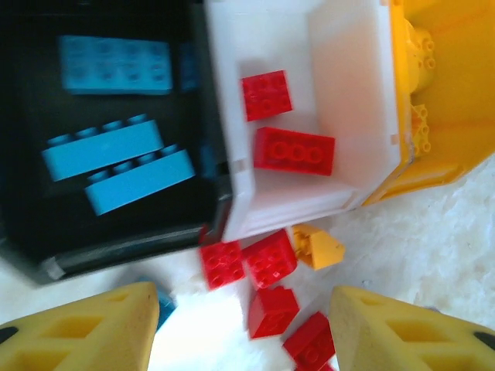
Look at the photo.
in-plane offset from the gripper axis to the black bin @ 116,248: 7.8cm left, 4.2cm down
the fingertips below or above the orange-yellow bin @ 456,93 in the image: below
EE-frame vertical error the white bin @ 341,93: 3.5cm up
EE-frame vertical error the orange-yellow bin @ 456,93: 3.0cm up
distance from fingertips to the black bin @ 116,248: 12.0cm
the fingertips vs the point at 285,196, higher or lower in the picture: lower
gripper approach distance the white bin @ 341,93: 17.7cm
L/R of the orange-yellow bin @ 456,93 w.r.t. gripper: right
